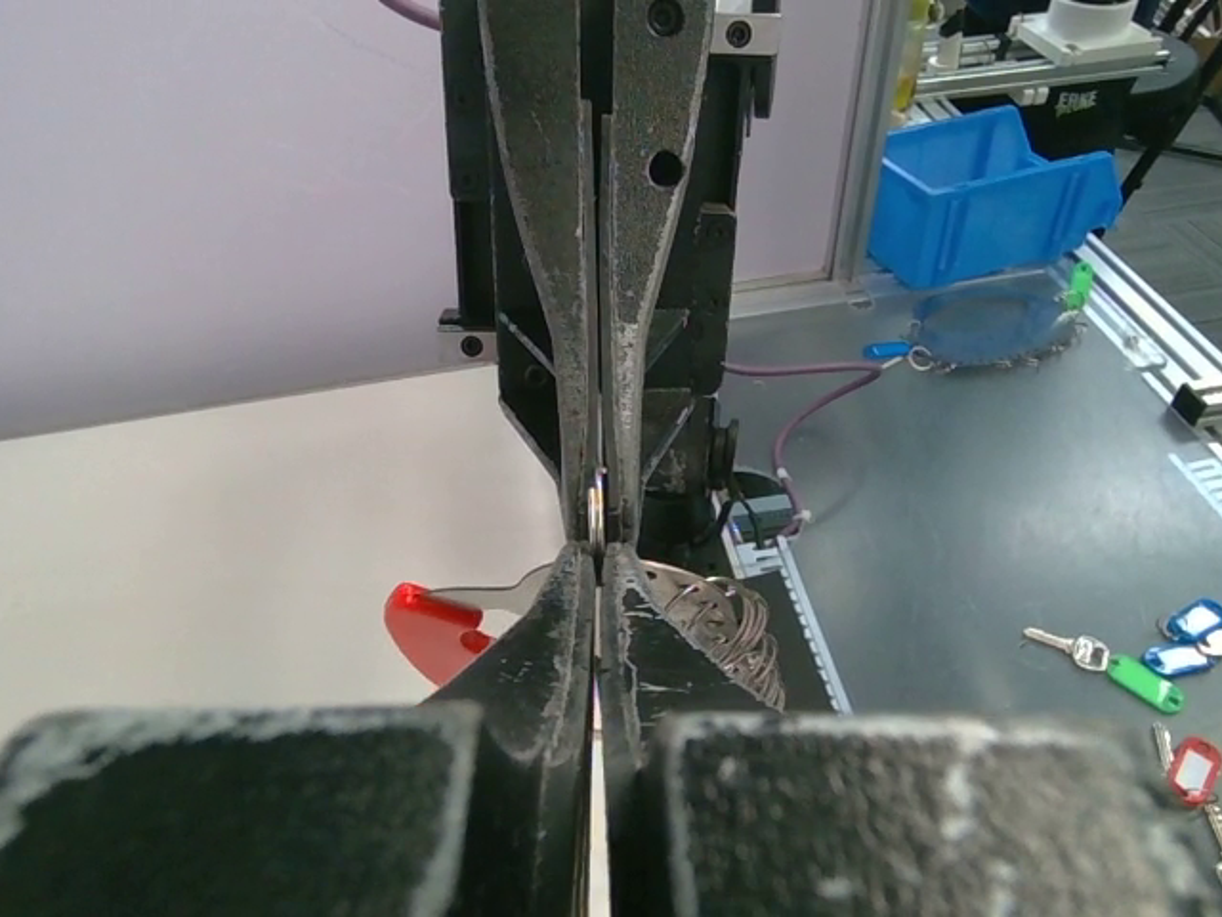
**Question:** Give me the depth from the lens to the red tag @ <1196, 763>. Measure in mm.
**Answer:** About 494 millimetres.

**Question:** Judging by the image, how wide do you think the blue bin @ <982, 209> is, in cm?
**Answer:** About 22.9 centimetres, judging by the image.

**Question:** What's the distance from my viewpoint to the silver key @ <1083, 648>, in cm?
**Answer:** Looks like 55.6 centimetres.

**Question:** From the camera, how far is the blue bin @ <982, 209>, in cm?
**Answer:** About 78.9 centimetres.

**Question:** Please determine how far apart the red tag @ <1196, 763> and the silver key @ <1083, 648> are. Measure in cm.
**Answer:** 9.0 centimetres

